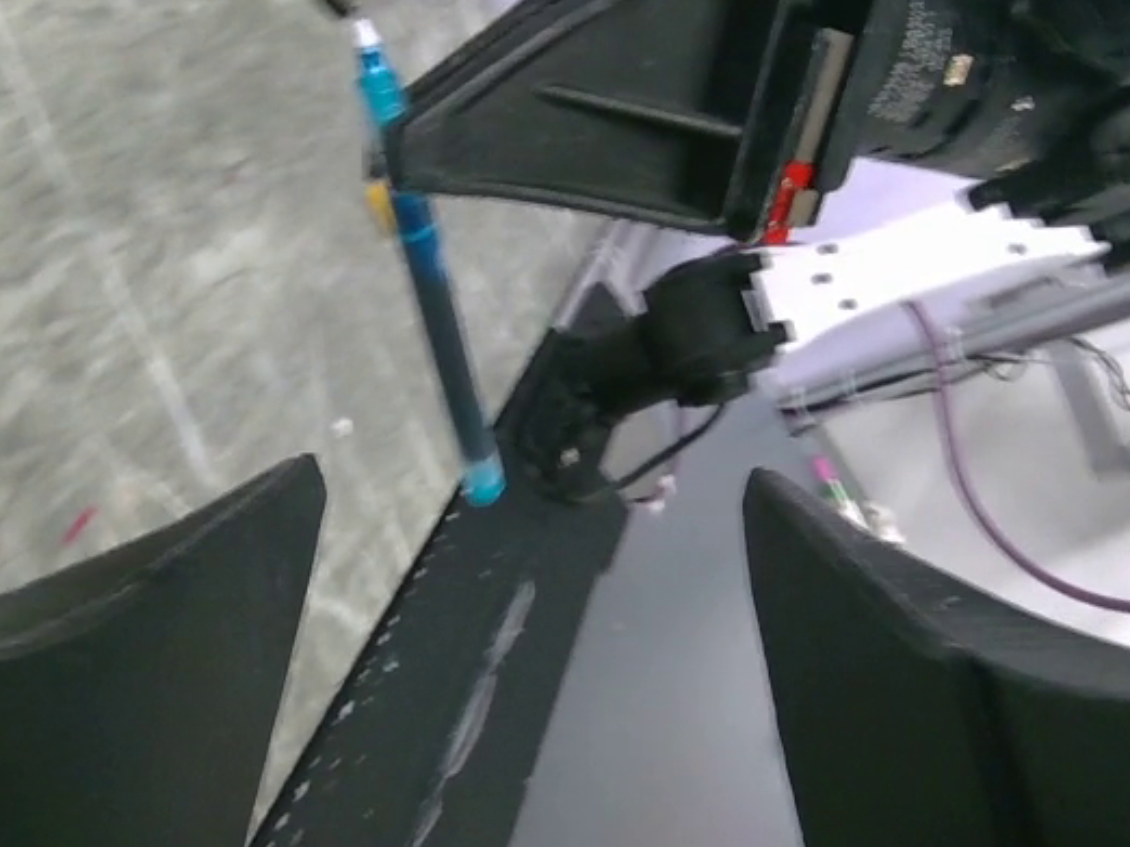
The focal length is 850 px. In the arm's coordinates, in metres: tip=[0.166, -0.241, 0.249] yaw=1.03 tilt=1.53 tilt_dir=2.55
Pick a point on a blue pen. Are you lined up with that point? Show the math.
Blue pen: pixel (379, 83)
Going straight down, the gripper lands at: (6, 707)
Offset right in the image ≈ -0.045 m (as if seen from straight overhead; perspective puts the point's pixel right of the landing spot)
Offset up in the image ≈ 0.069 m
Image right, in the arm's axes = (cos(yaw), sin(yaw)) = (cos(1.03), sin(1.03)) = (0.515, 0.857)
Image up, in the arm's axes = (-sin(yaw), cos(yaw)) = (-0.857, 0.515)
Move = offset right · image right + offset up · image up = -0.045 · (0.515, 0.857) + 0.069 · (-0.857, 0.515) = (-0.082, -0.003) m
Goal = tip + move = (0.166, -0.241) + (-0.082, -0.003) = (0.084, -0.244) m
Distance to move = √((-0.082)² + (-0.003)²) = 0.082 m
Lined up (within 0.02 m)? 0.082 ≥ 0.02, so no
